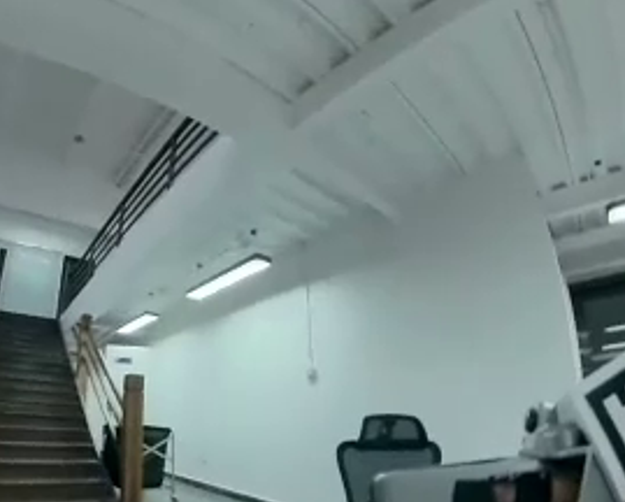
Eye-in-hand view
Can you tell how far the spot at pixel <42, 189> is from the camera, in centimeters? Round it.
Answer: 550
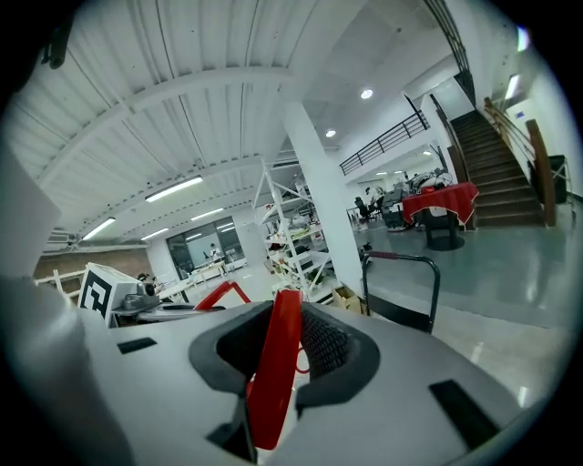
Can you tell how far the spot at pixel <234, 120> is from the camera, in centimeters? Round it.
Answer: 157
